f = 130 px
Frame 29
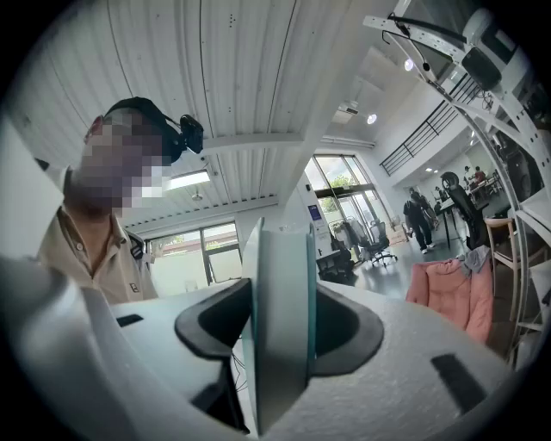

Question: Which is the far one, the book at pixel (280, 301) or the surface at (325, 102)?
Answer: the surface at (325, 102)

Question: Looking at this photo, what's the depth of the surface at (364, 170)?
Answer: 530 centimetres

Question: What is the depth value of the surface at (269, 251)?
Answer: 9 centimetres

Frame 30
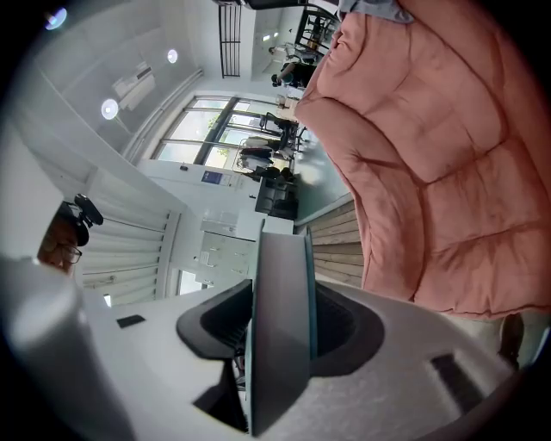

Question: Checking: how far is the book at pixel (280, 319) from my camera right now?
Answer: 7 centimetres

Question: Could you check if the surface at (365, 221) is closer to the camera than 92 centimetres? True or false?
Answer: true

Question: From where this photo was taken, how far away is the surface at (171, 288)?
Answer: 235 centimetres

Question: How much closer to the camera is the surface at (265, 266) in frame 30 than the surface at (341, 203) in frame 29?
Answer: 443 centimetres

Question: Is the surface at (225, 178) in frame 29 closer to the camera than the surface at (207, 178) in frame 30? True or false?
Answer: true

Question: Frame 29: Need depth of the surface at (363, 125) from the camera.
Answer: 432 centimetres

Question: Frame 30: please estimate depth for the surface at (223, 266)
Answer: 220 centimetres

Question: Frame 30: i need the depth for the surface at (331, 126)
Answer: 38 centimetres

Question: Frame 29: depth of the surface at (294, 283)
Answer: 8 centimetres

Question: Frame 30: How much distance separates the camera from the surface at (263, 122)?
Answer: 293 centimetres

